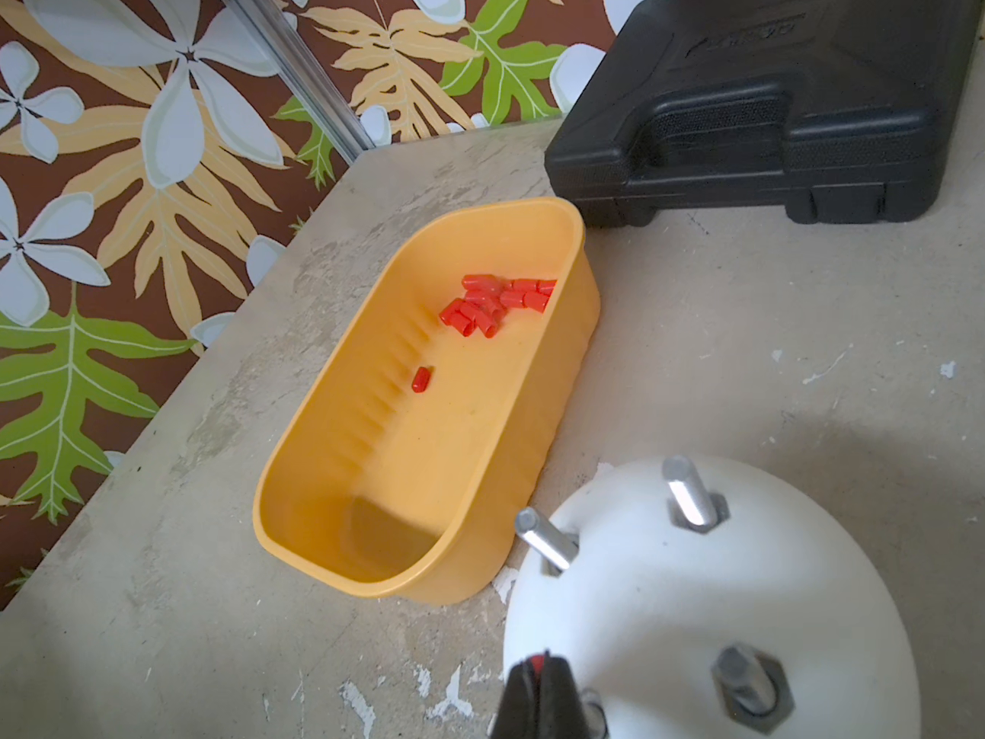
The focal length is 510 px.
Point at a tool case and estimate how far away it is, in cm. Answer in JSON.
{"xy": [775, 85], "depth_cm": 28.5}
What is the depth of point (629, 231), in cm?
37.6
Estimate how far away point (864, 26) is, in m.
0.276
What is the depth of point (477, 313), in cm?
38.9
